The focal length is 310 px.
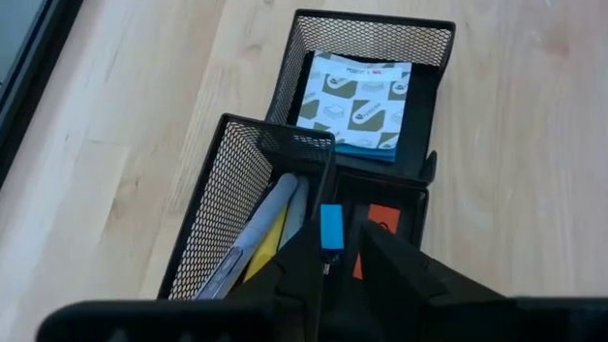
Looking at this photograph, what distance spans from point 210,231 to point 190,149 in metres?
0.129

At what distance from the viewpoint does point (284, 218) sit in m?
0.183

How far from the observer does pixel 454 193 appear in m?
0.211

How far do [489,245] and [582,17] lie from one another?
0.188 m

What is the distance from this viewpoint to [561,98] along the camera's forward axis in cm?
21.7

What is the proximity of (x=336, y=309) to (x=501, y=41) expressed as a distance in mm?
233

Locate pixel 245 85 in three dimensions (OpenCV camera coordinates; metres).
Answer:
(-0.049, -0.071, 0.264)

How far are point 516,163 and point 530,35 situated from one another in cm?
10.4

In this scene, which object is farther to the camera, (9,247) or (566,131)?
(9,247)

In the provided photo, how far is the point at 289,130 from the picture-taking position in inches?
5.30

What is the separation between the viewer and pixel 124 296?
0.750 ft

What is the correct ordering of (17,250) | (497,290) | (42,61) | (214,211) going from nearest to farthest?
(214,211), (497,290), (17,250), (42,61)

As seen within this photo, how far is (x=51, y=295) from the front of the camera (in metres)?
0.238

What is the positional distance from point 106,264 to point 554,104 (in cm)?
34.8

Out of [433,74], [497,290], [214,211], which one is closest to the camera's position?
[214,211]

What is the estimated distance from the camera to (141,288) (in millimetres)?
228

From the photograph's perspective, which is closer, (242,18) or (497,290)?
(497,290)

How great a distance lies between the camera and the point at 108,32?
0.307m

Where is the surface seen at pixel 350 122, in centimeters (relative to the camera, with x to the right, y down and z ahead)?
(3.4, -3.5, 22.8)

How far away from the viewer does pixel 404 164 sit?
8.61 inches

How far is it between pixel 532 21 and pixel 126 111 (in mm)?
340

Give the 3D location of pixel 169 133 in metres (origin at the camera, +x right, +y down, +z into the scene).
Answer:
(-0.112, -0.031, 0.262)
